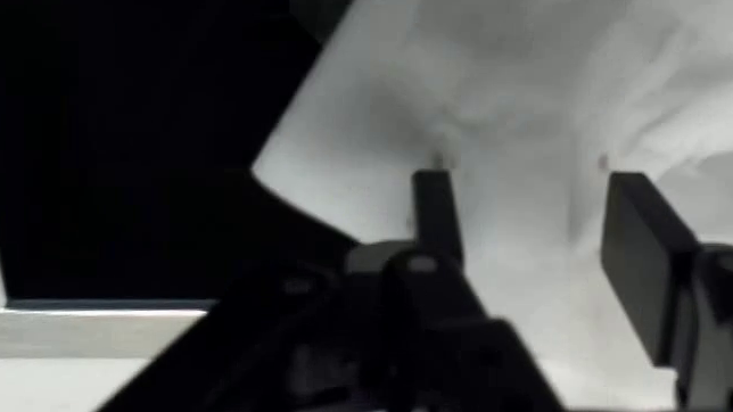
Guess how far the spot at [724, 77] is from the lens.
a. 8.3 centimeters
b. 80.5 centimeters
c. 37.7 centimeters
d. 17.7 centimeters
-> d.
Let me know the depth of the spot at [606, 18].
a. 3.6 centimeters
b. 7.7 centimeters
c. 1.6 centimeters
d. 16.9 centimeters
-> d.
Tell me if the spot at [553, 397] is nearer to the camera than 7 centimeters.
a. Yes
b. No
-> b.
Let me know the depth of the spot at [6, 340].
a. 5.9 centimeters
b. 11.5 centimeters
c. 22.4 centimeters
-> c.
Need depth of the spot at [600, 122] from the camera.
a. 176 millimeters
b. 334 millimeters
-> a.
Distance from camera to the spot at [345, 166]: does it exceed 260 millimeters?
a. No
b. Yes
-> a.
